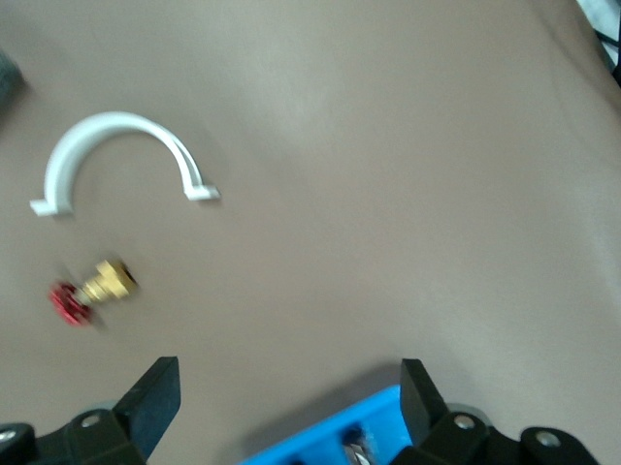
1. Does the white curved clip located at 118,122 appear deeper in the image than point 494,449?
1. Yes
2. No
1
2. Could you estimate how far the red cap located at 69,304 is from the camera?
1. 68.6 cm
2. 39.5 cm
2
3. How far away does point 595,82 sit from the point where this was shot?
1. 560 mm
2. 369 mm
2
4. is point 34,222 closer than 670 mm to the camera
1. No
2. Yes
2
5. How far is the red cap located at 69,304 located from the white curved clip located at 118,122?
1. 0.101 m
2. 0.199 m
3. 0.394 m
2
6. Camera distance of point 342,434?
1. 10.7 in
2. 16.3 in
2
